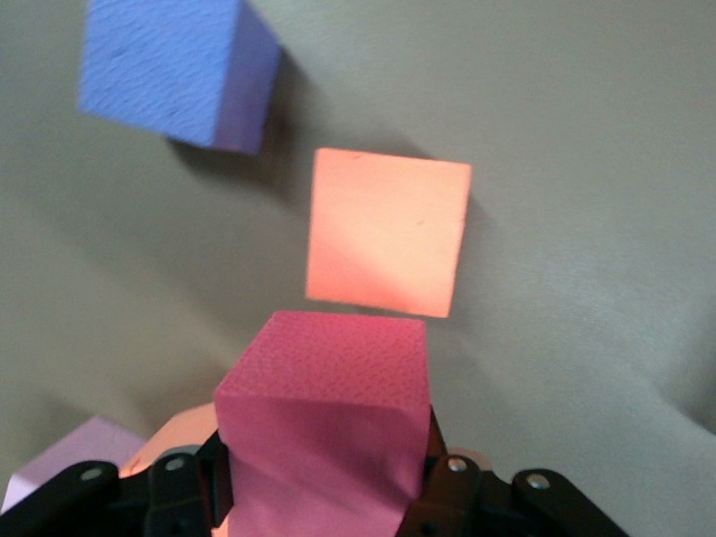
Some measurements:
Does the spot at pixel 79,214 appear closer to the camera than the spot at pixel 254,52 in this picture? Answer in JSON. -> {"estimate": false}
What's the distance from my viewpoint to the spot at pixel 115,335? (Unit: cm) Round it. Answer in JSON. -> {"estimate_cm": 26}
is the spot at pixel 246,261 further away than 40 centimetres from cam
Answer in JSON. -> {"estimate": false}
